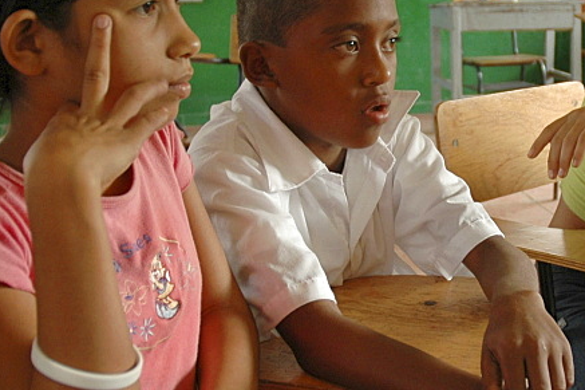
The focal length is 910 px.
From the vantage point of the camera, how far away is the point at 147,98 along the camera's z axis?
2.78 ft

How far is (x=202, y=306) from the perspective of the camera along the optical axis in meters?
1.12

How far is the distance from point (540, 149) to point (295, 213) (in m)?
0.37

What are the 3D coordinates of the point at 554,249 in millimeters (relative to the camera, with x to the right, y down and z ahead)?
(383, 81, 1293)

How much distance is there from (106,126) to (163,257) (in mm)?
253

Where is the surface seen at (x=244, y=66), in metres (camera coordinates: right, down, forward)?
(-0.07, -0.19, 1.35)

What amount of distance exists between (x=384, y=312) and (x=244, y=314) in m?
0.19

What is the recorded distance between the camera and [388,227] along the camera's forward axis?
1.39 meters

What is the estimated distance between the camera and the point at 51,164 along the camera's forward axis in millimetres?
766

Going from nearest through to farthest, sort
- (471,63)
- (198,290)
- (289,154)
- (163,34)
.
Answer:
(163,34) < (198,290) < (289,154) < (471,63)

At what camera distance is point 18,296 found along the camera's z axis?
83 cm

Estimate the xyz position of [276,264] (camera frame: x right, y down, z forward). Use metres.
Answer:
(-0.02, 0.09, 1.15)

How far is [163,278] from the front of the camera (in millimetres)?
1019

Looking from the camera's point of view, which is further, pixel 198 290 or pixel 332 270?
pixel 332 270

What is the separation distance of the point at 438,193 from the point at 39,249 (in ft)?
2.35

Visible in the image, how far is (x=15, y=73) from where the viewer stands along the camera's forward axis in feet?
3.16

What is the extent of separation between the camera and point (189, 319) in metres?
1.05

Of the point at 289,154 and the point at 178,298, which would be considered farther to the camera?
the point at 289,154

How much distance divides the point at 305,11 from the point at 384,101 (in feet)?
0.54

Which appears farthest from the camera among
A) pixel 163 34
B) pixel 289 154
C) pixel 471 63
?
pixel 471 63

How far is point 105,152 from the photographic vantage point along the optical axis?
795 millimetres

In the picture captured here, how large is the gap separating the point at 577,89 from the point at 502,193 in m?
0.34

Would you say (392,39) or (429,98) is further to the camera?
(429,98)
